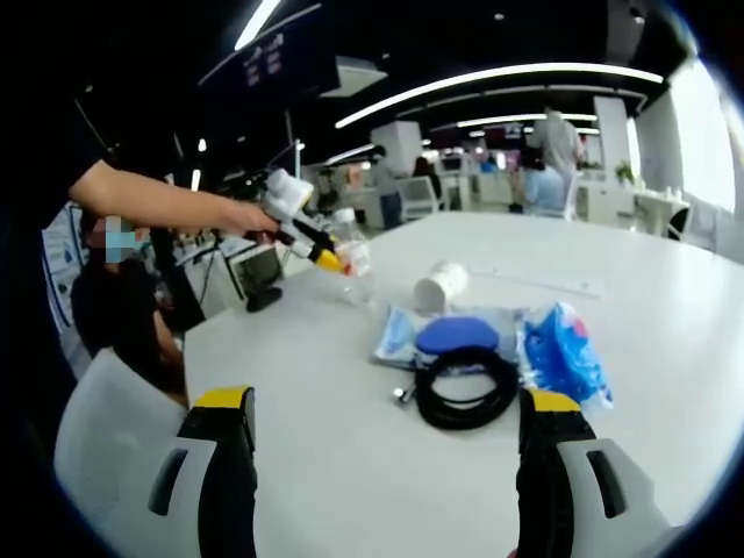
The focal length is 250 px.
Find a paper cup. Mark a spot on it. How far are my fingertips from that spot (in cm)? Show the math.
Where the fingertips would meet: at (404, 383), depth: about 12.8 cm
Paper cup: at (445, 281), depth: about 34.8 cm
Forward = object depth - fingertip depth = 34.8 - 12.8 = 22.0 cm
Right of the fingertips: about 7.9 cm
Down from the fingertips: about -5.7 cm
Distance = sqrt(forward^2 + right^2 + down^2) = sqrt(22.0^2 + 7.9^2 + (-5.7)^2) = 24.1 cm
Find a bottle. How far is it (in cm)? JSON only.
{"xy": [352, 247], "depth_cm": 41.7}
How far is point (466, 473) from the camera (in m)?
0.152
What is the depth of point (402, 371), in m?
0.287
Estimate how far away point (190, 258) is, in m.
1.388
